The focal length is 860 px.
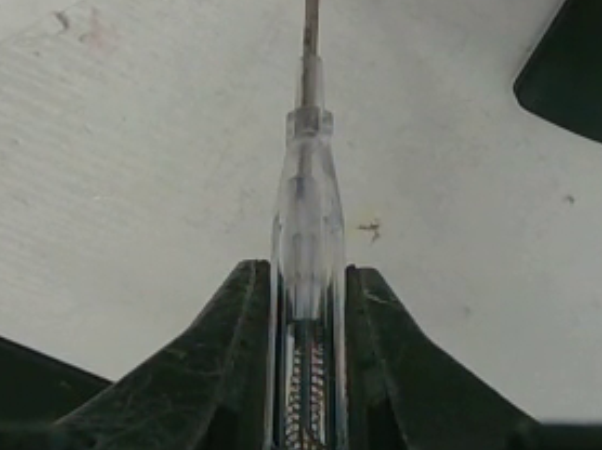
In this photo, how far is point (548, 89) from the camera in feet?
0.750

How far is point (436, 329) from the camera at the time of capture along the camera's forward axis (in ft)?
0.954

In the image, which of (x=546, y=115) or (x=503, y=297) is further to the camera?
(x=503, y=297)

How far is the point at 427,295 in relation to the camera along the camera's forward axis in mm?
282

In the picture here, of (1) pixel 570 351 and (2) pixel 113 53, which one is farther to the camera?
(1) pixel 570 351

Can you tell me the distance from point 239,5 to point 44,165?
0.267 feet

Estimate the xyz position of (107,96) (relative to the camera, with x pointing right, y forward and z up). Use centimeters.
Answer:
(-5.5, 24.4, 3.7)

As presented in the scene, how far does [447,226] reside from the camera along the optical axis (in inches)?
10.44

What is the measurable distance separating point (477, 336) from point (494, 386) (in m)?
0.025

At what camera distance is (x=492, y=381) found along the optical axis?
304 millimetres

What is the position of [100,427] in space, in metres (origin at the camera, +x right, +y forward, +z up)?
(-0.018, 0.077, -0.018)

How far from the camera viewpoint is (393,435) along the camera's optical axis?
0.075 meters

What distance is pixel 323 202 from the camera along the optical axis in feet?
0.482

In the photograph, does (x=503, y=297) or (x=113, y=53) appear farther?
(x=503, y=297)

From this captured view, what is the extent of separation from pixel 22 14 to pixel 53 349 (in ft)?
0.419

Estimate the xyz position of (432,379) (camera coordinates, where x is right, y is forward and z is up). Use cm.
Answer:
(1.4, 9.1, -1.6)

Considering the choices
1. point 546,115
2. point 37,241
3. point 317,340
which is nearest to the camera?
point 317,340

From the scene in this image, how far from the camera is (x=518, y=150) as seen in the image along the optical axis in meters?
0.247

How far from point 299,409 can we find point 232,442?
0.043 m

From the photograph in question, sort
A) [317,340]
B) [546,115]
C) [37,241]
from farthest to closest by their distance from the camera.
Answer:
1. [37,241]
2. [546,115]
3. [317,340]

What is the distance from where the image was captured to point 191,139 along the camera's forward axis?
0.825 feet

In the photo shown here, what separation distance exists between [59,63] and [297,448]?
0.161m

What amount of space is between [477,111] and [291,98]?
53mm
